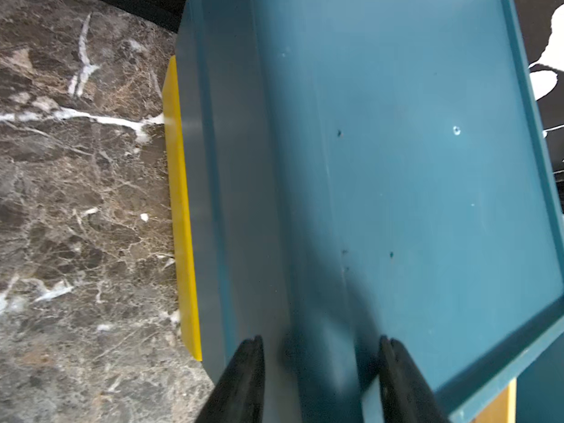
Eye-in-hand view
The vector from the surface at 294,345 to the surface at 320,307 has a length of 1.3 cm.
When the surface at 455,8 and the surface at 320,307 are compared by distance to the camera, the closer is the surface at 320,307.
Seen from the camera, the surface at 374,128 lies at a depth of 10.9 cm.
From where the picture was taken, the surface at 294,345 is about 9.0 cm away.
